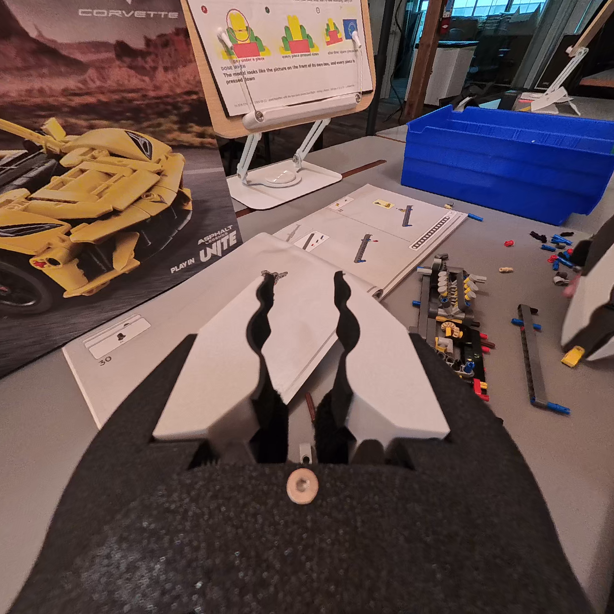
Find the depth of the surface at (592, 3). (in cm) 432.0 centimetres
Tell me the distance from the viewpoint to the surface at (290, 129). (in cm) 341.8 centimetres
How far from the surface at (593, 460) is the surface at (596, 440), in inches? 0.7 inches
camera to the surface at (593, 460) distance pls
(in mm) 180 millimetres
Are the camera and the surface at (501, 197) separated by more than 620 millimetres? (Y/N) N
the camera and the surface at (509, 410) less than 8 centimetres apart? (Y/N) N
